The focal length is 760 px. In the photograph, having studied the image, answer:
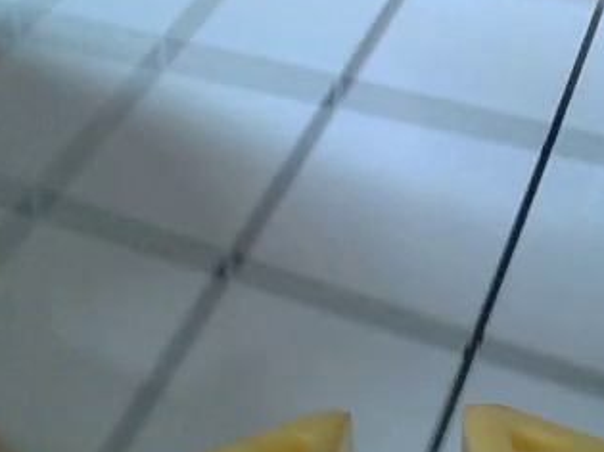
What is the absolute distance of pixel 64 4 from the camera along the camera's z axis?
0.428m

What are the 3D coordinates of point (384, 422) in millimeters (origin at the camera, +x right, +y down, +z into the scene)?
(27, 64, 251)

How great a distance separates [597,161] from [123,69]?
232 mm

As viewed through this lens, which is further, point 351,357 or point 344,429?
point 351,357

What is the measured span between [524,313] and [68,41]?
279 mm

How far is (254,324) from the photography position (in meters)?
0.282

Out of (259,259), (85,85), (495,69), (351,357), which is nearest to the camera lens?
(351,357)

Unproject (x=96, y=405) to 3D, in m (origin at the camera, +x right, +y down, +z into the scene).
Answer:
(-0.070, 0.062, 0.277)

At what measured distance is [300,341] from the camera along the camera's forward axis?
27.4 centimetres

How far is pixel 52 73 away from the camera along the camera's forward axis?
39.3 centimetres

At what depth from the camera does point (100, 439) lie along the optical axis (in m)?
0.269

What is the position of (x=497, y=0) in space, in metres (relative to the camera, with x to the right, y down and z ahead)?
(0.097, -0.112, 0.361)

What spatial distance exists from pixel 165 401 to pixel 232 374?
0.024 meters

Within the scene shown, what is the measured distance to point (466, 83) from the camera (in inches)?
13.08

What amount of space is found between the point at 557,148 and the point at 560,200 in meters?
0.027

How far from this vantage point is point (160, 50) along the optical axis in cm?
38.8

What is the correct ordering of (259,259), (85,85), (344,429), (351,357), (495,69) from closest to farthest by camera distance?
1. (344,429)
2. (351,357)
3. (259,259)
4. (495,69)
5. (85,85)

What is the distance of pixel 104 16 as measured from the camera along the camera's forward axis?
41.5 cm

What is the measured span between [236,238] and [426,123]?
95mm

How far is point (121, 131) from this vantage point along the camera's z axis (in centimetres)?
35.8

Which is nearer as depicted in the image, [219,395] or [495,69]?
[219,395]

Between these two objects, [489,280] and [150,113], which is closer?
[489,280]
